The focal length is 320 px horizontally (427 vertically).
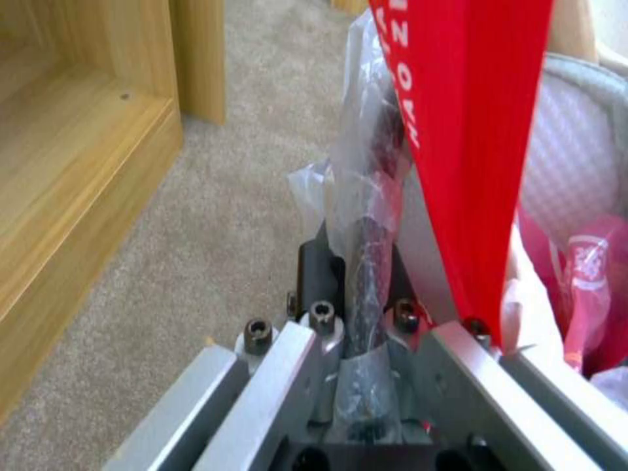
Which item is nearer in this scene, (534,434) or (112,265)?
(534,434)

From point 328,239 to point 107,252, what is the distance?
1.395 feet

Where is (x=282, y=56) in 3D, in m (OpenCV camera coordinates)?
(-0.082, -0.360, 0.841)

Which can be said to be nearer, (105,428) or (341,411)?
(341,411)

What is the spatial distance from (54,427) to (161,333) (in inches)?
4.89

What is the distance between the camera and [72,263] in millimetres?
380

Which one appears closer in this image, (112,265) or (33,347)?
(33,347)

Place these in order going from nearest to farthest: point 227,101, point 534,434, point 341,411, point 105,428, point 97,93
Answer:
point 534,434, point 341,411, point 105,428, point 97,93, point 227,101

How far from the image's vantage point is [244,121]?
2.182ft

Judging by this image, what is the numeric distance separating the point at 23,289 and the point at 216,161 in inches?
12.78

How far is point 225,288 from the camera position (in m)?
0.458

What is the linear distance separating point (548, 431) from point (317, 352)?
0.053 metres

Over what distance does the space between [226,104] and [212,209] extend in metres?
0.237

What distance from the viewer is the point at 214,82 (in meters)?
0.588

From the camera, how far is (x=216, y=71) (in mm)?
576

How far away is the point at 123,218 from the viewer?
0.456 meters

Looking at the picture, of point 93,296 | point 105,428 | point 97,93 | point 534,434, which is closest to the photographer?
point 534,434

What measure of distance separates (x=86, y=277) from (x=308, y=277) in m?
0.413

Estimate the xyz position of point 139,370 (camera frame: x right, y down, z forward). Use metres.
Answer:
(-0.209, 0.120, 0.380)

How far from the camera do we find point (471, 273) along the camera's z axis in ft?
0.317

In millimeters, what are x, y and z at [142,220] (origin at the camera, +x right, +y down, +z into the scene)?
(-264, -21, 489)

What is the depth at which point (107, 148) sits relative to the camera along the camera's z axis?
17.24 inches

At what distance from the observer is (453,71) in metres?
0.075
